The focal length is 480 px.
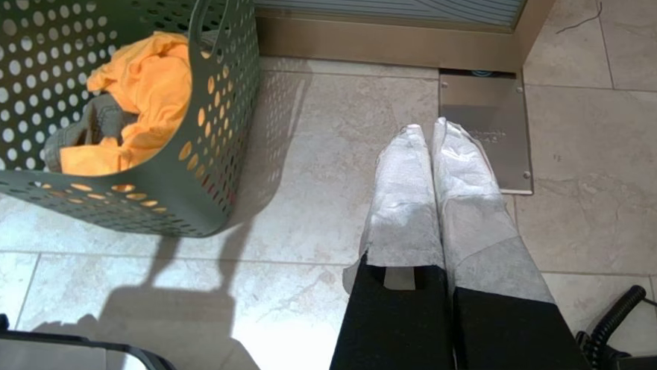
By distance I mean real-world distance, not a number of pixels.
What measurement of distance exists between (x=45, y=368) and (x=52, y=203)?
200mm

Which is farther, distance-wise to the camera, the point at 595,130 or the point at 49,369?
the point at 595,130

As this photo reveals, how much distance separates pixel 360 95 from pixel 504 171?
287mm

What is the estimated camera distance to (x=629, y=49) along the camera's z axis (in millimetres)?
851

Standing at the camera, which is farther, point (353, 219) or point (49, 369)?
point (353, 219)

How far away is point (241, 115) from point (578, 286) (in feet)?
1.87

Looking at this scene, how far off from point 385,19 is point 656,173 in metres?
0.53

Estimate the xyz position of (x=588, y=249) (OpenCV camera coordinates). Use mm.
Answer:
(412, 103, 728)

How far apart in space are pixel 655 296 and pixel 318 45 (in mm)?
688

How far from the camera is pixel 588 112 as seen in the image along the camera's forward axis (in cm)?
81.0

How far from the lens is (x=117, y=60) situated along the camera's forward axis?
75.4cm

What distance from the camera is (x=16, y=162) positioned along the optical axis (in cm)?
66.0

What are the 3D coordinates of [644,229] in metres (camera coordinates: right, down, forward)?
(0.513, 0.073, 0.730)

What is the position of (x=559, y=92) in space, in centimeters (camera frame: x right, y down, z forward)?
(42.2, -16.9, 82.8)

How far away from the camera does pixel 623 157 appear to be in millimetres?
774

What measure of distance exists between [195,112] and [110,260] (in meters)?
0.38

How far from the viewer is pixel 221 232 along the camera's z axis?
79.8 centimetres

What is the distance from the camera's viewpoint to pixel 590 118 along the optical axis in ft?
2.64

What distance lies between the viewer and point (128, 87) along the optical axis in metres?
0.73

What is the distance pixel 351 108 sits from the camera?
0.86 metres
